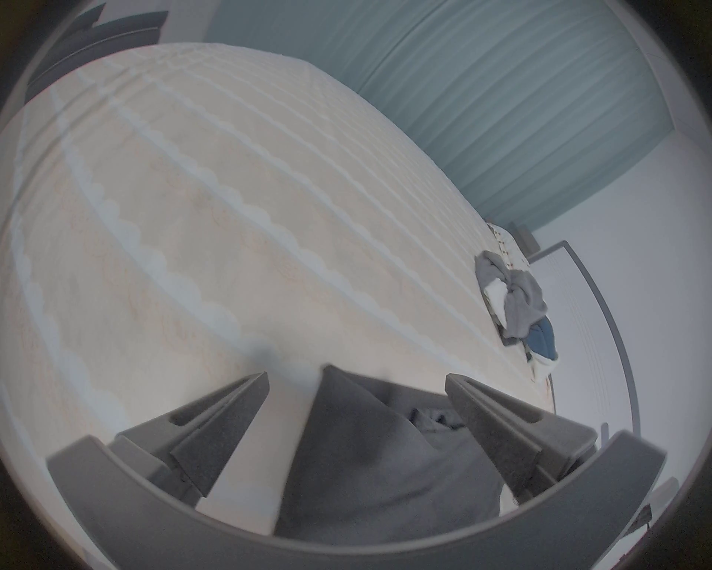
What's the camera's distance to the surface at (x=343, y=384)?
4.4 inches
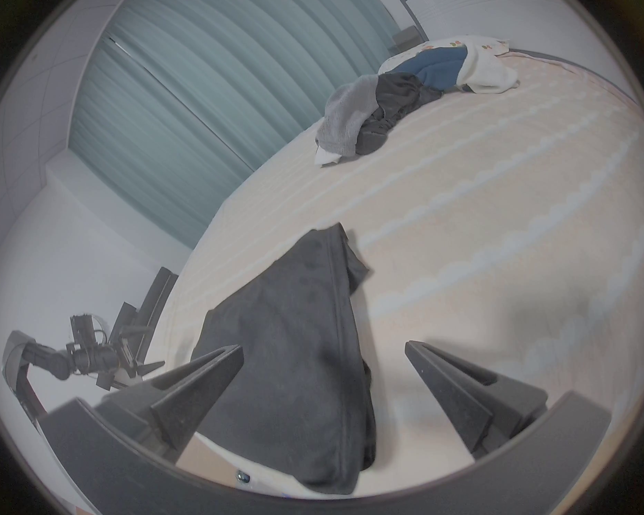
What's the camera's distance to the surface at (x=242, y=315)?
8.3 inches
